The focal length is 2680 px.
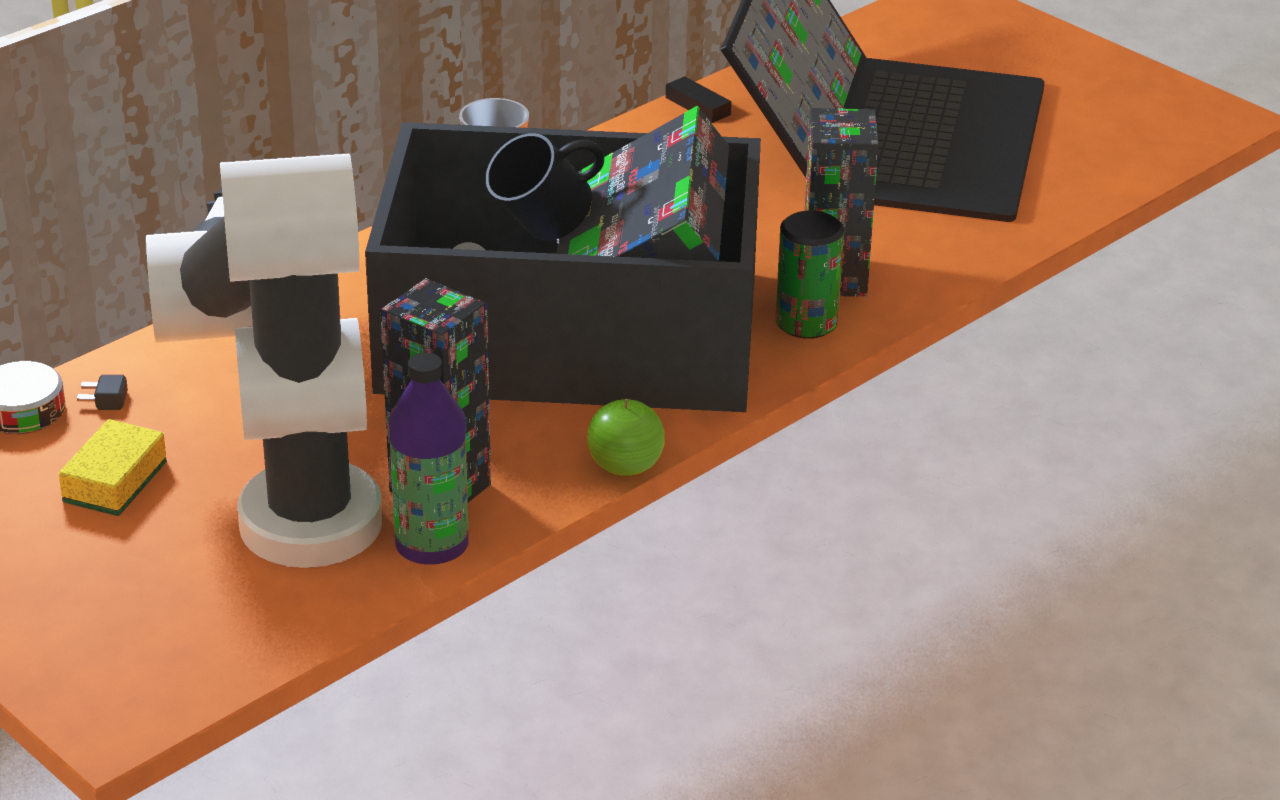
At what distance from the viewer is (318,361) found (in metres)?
2.382

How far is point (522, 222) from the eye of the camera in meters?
2.721

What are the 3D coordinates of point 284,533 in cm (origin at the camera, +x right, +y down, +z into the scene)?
(-32.8, 12.3, 247.2)

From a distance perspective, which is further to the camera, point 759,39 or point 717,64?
point 717,64

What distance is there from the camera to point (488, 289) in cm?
263.7

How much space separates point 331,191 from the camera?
226.8 centimetres

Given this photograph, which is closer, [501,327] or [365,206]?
[501,327]

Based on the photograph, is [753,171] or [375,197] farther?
[375,197]

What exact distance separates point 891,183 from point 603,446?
2.127ft

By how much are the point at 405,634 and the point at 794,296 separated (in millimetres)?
601

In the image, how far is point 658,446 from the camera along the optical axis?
2.585m

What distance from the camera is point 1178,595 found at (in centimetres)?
354.5

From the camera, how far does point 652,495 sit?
8.586ft

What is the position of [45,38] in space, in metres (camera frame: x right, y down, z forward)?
(-0.663, -0.403, 2.986)

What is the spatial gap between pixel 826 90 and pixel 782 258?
1.472 feet

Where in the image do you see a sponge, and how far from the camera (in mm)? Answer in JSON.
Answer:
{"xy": [112, 467], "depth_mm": 2550}

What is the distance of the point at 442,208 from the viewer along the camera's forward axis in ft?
9.440

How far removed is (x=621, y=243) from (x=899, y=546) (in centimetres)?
110.3
